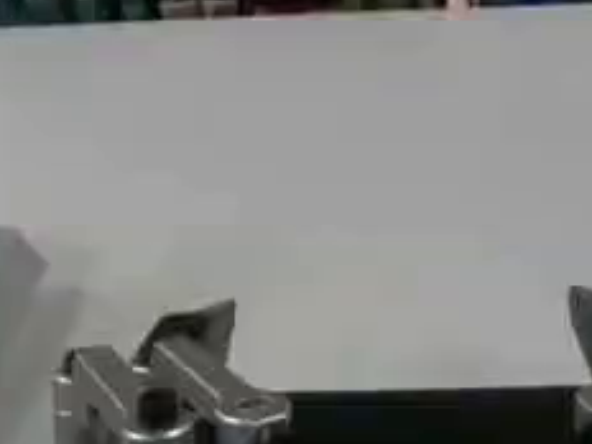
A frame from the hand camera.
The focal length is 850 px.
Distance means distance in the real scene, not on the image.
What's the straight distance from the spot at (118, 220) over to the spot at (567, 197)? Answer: 21.5 cm
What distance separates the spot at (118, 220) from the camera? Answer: 41.3 cm
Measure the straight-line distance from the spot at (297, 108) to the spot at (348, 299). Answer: 17.4 cm
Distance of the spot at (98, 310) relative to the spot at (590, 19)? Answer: 40.3 cm
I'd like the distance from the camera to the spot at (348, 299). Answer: 34.9 cm
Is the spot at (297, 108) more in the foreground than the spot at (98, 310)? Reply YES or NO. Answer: NO
